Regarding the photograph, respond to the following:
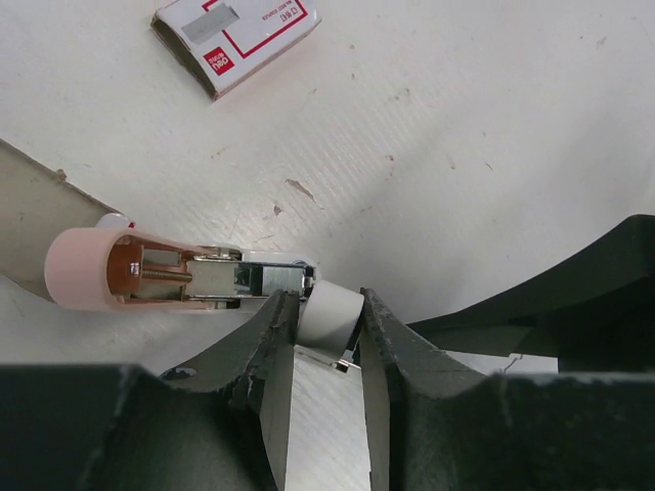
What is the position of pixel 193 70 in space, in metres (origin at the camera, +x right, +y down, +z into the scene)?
(-0.059, -0.079, 0.175)

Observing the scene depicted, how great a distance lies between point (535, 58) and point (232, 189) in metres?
0.238

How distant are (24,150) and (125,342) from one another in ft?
0.266

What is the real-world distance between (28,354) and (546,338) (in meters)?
0.196

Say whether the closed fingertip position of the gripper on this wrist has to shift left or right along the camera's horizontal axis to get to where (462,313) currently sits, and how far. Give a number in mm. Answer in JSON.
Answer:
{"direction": "right", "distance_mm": 57}

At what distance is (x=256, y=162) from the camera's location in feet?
0.610

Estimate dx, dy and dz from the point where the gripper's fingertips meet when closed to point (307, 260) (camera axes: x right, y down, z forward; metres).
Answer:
(-0.010, -0.013, 0.042)

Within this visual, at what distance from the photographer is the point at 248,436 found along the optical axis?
0.207 ft

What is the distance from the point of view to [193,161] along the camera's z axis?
0.174 metres

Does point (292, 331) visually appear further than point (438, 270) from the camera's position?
No

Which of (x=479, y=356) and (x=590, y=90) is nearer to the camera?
(x=479, y=356)

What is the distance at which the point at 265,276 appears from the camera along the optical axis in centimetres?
16.6

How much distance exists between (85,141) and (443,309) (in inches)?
7.45

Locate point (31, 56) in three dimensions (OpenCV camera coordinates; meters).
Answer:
(-0.114, -0.074, 0.152)

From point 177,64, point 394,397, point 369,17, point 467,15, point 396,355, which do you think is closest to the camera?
point 394,397

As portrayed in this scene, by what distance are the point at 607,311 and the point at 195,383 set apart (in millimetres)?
141

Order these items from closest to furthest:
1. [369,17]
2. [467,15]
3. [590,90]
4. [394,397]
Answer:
[394,397]
[369,17]
[467,15]
[590,90]

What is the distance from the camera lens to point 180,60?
6.87 inches

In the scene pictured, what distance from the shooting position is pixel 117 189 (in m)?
0.160

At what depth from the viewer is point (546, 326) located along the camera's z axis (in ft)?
0.483

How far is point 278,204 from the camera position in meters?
0.188

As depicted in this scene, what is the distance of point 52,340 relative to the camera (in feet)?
0.480

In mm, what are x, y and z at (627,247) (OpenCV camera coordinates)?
(90, -1, 118)

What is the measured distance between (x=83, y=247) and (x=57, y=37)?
0.113 metres

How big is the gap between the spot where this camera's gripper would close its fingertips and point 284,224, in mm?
53

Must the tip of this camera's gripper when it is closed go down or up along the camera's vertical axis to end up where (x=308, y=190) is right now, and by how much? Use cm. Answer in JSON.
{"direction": "up", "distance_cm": 4.7}

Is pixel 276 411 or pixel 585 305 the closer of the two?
pixel 276 411
